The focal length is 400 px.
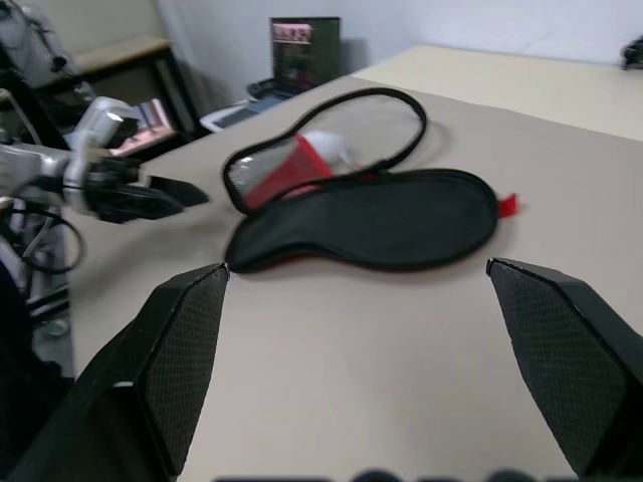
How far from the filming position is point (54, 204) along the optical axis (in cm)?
41.4

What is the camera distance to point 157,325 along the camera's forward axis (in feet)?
0.220

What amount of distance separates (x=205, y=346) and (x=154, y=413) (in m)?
0.024

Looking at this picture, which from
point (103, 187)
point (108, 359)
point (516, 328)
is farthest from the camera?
point (103, 187)

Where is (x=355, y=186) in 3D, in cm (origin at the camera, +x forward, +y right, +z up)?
(44.4, 4.2, 6.4)

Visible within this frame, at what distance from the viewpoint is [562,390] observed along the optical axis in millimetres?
73

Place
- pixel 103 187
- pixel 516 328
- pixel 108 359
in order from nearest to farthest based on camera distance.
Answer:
pixel 108 359 < pixel 516 328 < pixel 103 187

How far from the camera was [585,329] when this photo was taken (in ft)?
0.216

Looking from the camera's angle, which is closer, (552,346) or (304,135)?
(552,346)

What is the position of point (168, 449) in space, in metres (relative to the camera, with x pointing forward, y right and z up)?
(0.065, -0.025, -0.034)

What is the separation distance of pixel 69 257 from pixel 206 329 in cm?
48.6

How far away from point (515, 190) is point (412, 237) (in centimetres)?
13.5

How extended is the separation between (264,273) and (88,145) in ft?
0.739

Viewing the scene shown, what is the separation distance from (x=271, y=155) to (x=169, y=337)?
1.571ft

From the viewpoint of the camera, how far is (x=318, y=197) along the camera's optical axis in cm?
43.6

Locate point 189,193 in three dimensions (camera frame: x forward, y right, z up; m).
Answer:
(0.429, -0.138, 0.054)

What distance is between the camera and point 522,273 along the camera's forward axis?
8.8 cm

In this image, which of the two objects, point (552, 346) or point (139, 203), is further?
point (139, 203)

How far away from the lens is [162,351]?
0.210 feet

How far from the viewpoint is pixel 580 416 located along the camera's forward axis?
0.068 metres

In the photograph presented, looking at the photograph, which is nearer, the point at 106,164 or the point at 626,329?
the point at 626,329

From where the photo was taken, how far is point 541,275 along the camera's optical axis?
3.19 inches

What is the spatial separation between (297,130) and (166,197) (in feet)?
0.746
